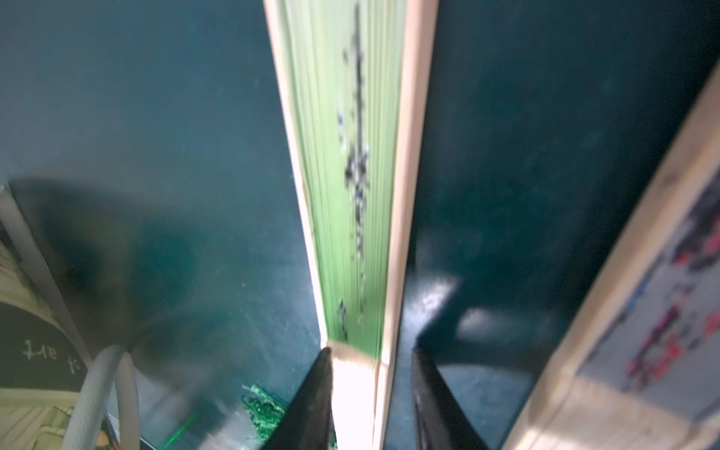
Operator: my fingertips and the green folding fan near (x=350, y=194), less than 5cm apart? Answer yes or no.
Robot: No.
